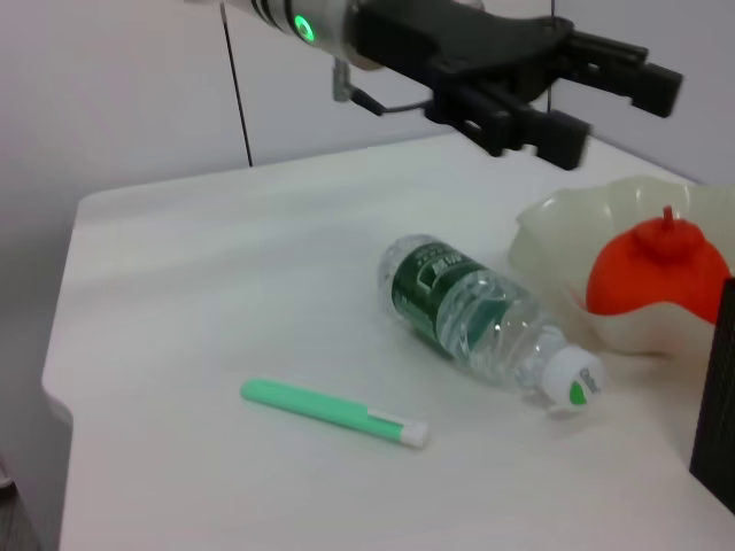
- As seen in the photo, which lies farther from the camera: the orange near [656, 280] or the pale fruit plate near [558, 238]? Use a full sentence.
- When the orange near [656, 280] and the pale fruit plate near [558, 238] are compared by camera distance, the farther is the pale fruit plate.
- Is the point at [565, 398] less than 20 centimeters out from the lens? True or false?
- false
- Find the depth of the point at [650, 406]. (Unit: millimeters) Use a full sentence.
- The camera is separated from the point at [650, 406] by 395 millimeters.
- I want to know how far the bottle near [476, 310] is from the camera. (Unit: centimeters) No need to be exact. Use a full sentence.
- In this image, the depth of the bottle near [476, 310] is roughly 41 centimeters.
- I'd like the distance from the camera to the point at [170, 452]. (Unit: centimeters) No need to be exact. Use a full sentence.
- Looking through the camera, the point at [170, 452] is about 39 centimeters away.
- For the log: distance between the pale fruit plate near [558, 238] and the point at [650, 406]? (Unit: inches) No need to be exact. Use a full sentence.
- The Euclidean distance from the pale fruit plate near [558, 238] to the point at [650, 406] measures 6 inches.
